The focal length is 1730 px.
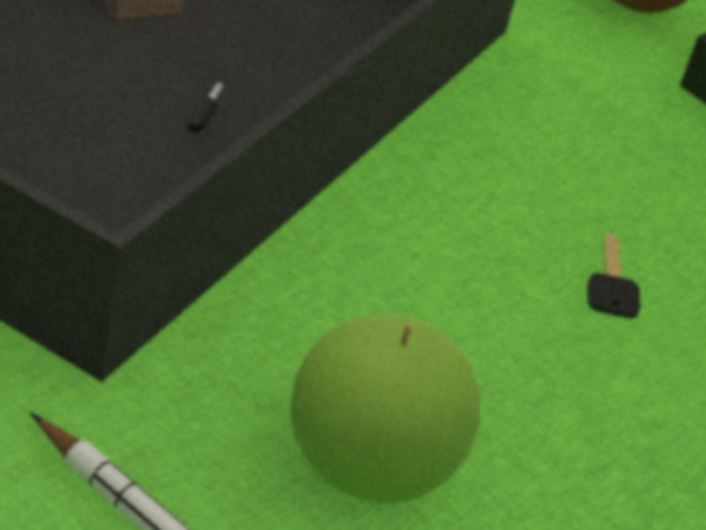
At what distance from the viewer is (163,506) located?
0.669 m

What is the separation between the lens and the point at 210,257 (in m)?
0.765

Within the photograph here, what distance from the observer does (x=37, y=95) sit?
0.862m

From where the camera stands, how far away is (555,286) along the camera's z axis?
830 mm

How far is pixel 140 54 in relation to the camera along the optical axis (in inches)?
35.65

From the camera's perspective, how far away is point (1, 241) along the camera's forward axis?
2.346 feet

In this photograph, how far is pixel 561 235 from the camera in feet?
2.825

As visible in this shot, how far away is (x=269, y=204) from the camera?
79.7 centimetres
